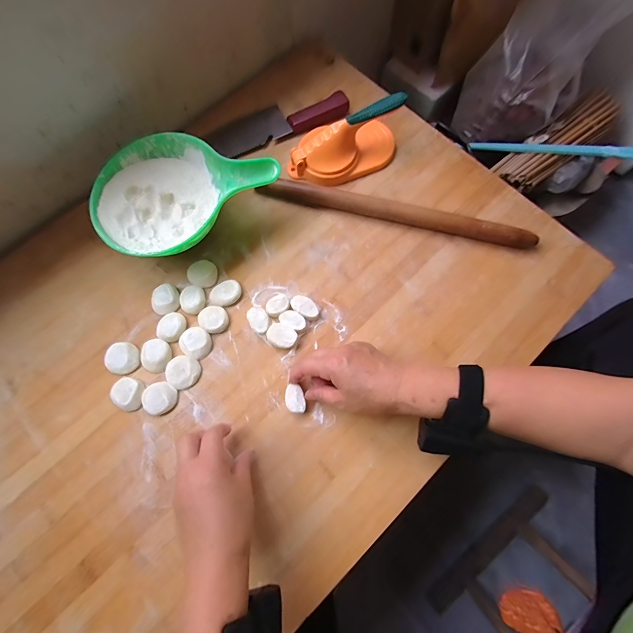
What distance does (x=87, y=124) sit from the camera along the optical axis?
1.395 feet

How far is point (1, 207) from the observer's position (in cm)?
42.7

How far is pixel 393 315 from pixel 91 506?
422 mm

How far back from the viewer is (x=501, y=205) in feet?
1.548

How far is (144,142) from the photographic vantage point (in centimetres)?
43.3

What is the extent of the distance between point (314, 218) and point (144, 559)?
18.21 inches

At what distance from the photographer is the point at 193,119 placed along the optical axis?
0.529 meters

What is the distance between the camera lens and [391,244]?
45.8 cm

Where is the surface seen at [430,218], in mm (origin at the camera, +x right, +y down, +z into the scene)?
(155, -132, 444)

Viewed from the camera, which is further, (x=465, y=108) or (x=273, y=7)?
(x=465, y=108)

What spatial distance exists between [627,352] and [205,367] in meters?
0.471

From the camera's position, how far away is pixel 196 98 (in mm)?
509

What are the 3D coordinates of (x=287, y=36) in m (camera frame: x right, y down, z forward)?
(-0.048, -0.462, 0.540)

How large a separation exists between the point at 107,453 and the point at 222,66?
0.569 metres

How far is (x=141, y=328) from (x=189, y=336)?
0.068m

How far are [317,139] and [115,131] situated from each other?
0.920ft

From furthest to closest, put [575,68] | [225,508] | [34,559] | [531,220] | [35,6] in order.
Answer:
[575,68]
[531,220]
[34,559]
[35,6]
[225,508]

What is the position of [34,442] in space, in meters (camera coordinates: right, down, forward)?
(-0.336, 0.150, 0.390)

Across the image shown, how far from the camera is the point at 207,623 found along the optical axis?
240 millimetres

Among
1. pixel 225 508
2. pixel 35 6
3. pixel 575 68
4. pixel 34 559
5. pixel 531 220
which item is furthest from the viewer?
pixel 575 68

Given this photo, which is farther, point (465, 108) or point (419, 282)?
point (465, 108)

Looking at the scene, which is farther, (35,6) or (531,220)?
(531,220)

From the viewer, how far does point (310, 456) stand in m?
0.385
